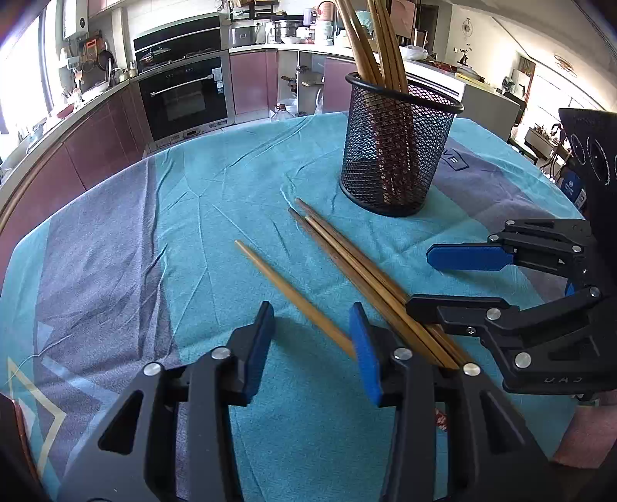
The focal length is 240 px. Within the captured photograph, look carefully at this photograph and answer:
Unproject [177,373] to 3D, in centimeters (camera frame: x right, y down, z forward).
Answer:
(-4.7, 4.4, 6.6)

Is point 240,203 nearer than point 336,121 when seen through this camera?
Yes

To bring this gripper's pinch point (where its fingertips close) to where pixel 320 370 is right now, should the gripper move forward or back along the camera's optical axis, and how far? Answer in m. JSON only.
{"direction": "back", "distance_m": 0.023}

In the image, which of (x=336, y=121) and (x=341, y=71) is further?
(x=341, y=71)

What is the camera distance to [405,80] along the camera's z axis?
15.3cm

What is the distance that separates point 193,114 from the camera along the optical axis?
1.764 metres

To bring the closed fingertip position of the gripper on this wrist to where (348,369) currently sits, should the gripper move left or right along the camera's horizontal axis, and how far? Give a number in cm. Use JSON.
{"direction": "right", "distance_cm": 1.9}

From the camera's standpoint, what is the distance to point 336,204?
0.186 metres

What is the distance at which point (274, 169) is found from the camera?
0.703 ft

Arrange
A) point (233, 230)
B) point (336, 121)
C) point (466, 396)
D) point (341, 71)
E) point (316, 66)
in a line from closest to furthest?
point (466, 396)
point (233, 230)
point (336, 121)
point (341, 71)
point (316, 66)

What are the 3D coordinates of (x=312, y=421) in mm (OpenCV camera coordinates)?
(1, 82, 90)

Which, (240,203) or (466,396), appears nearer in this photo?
(466,396)

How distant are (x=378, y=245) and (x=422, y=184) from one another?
0.201ft

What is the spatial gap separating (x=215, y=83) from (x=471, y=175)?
7.359 ft

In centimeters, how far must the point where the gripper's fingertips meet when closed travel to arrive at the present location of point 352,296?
2.6

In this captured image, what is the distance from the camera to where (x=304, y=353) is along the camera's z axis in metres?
0.113

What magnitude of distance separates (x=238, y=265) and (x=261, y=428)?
0.320ft

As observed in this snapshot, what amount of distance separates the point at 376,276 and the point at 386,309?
0.023 metres

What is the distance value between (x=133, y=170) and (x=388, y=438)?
1.062 ft

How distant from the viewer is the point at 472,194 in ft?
0.692

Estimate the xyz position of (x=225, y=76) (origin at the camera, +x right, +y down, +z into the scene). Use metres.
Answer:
(-0.762, -1.551, 1.623)

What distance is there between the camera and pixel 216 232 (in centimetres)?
16.3

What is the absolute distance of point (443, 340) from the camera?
11.2 centimetres

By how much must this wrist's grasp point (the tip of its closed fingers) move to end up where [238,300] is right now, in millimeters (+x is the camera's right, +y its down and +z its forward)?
(-41, -5, 0)

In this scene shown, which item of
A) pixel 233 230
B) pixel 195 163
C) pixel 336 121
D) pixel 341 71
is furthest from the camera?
pixel 341 71

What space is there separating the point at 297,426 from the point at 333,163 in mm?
219

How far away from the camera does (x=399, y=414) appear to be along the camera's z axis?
0.052 meters
